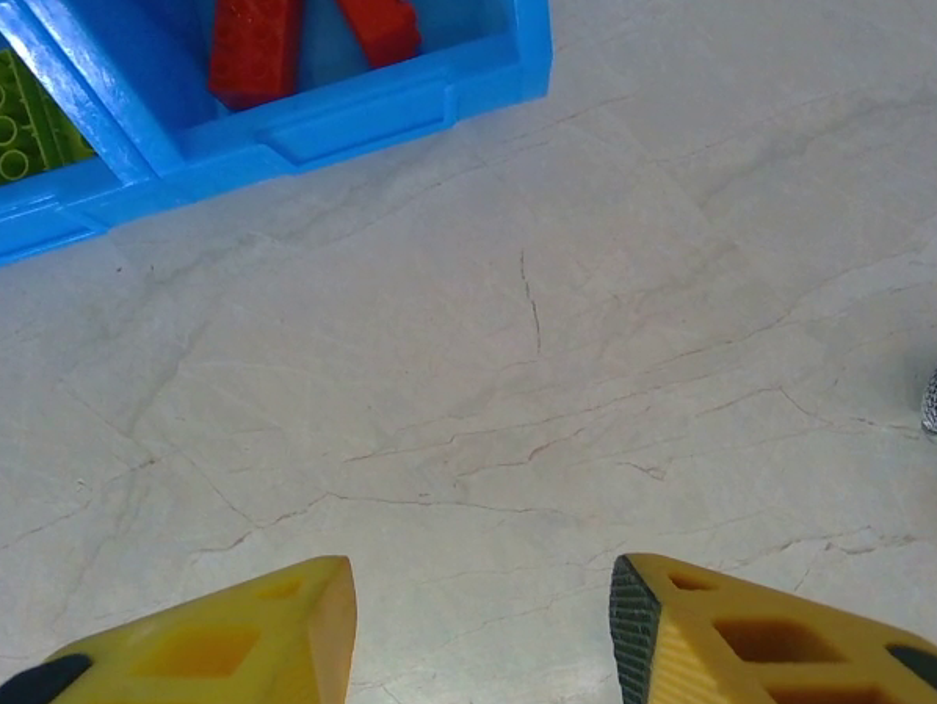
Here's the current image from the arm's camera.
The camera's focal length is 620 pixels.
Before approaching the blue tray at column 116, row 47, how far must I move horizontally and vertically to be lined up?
118 mm left; 75 mm up
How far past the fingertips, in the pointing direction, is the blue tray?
approximately 154 mm
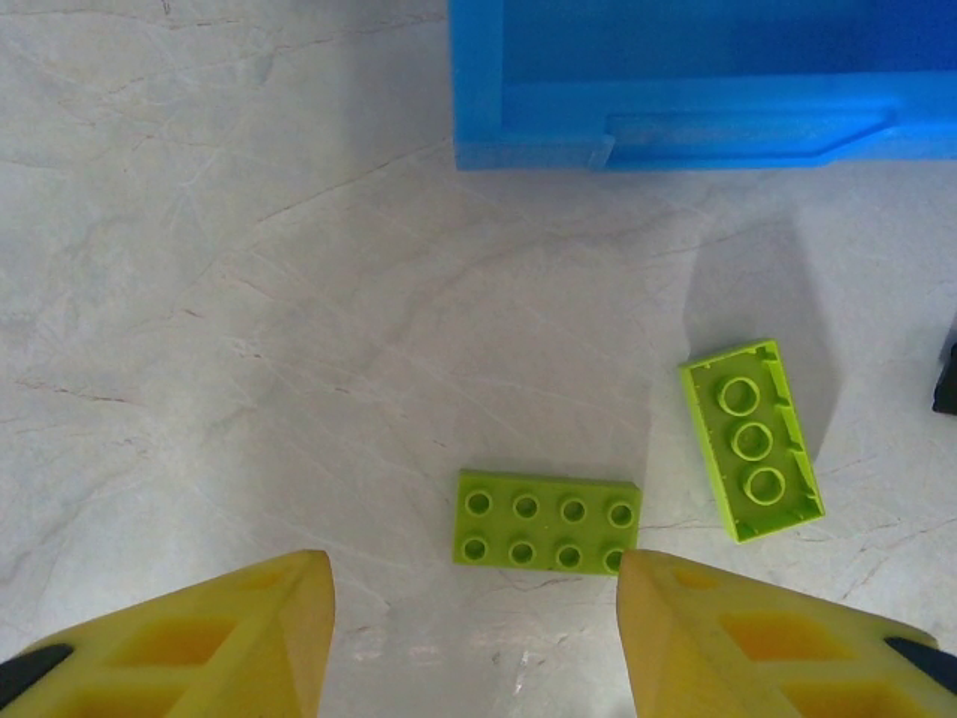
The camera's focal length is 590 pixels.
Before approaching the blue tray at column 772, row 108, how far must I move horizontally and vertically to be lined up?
77 mm right; 65 mm up
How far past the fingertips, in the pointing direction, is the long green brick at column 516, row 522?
approximately 88 mm
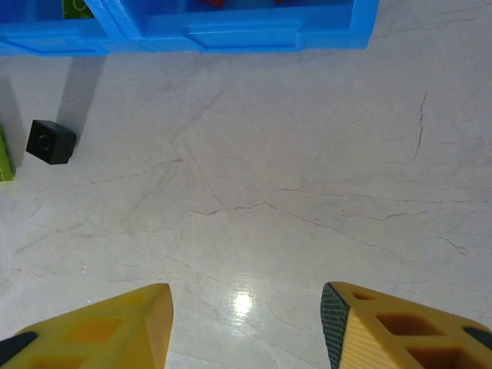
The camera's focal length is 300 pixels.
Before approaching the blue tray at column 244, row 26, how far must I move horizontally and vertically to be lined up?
1 mm left; 78 mm up
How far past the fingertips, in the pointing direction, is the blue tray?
approximately 133 mm
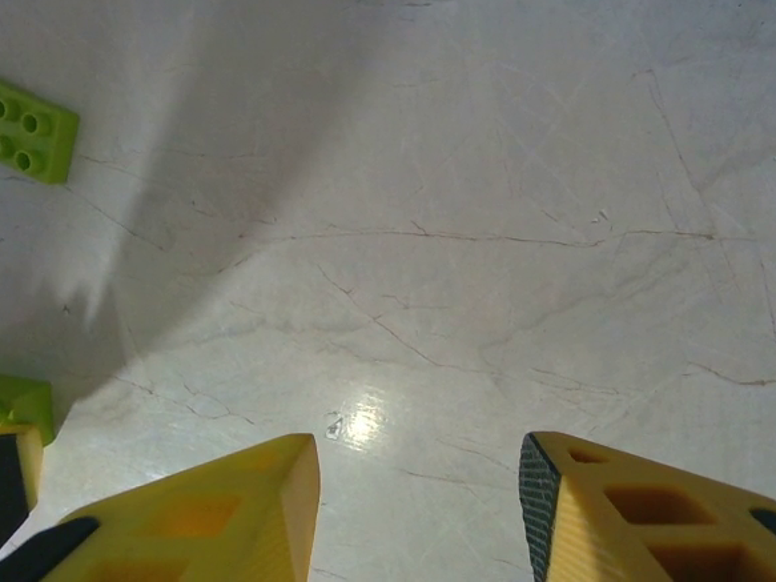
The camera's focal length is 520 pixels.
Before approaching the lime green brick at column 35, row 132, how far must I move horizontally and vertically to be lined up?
154 mm left; 28 mm up
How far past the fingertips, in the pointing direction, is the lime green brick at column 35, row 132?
approximately 142 mm
